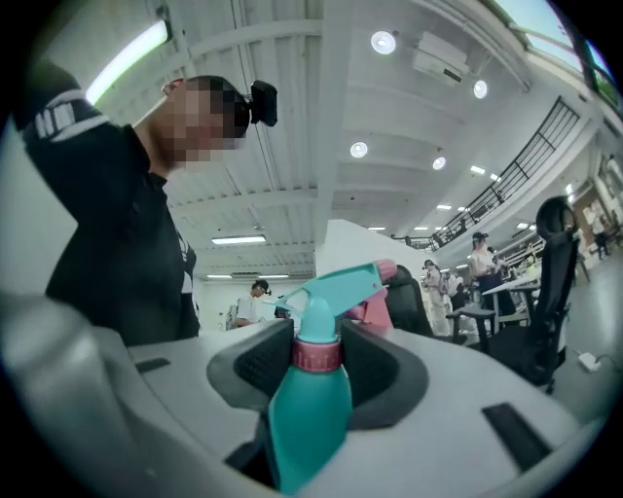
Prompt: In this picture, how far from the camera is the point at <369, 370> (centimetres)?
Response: About 7.0 centimetres from the camera.

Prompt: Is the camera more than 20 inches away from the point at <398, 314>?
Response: yes

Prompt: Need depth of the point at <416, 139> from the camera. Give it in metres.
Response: It's 3.810 metres away.

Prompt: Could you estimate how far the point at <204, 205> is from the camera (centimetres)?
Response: The depth is 211.2 centimetres.

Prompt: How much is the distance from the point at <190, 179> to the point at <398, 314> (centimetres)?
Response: Best guess: 301.2 centimetres.

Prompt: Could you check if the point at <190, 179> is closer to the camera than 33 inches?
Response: no

